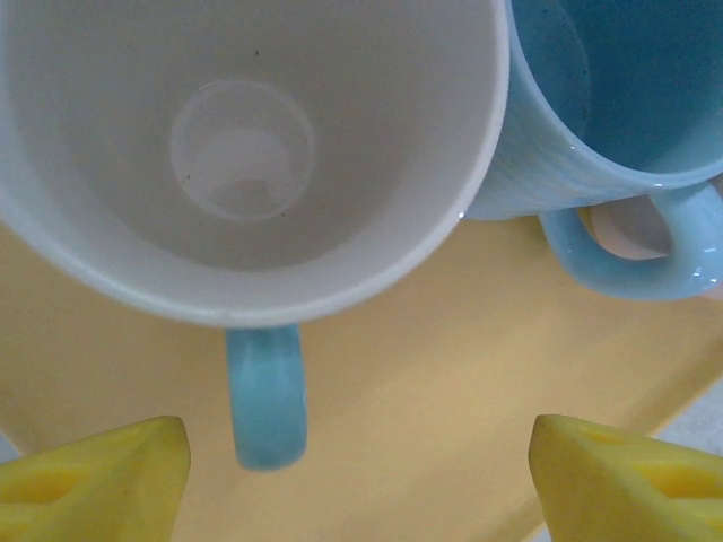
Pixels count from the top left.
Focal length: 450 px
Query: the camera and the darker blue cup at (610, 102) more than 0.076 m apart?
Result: yes
